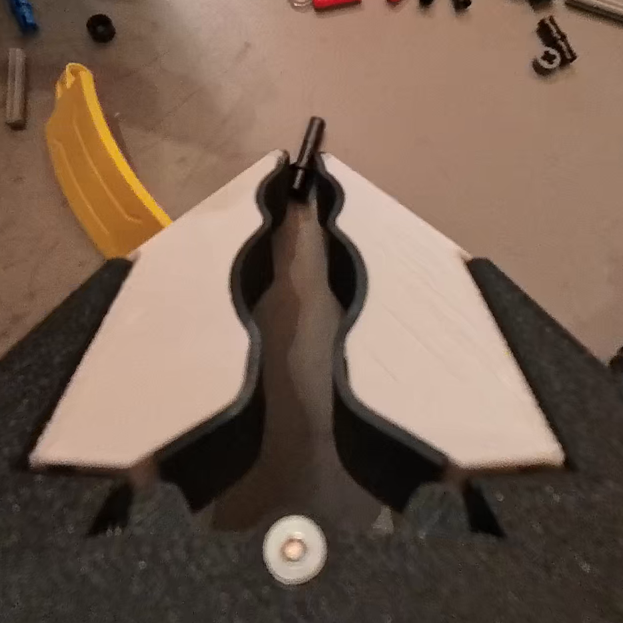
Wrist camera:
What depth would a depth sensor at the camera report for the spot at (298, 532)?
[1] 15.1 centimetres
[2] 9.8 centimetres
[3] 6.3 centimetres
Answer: 3
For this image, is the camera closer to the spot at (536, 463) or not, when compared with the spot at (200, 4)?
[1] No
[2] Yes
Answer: 2
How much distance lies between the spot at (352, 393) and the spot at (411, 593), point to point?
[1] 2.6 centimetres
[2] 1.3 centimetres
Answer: 1
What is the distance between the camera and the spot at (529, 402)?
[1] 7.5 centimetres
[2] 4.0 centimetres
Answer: 1
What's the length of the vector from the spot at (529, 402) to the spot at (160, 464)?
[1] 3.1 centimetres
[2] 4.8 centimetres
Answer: 2
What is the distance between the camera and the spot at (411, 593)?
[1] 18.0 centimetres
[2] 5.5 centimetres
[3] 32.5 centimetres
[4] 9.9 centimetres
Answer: 2
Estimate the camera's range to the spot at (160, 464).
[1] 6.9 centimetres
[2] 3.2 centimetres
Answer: 1
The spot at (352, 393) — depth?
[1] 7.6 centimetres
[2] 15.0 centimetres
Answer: 1
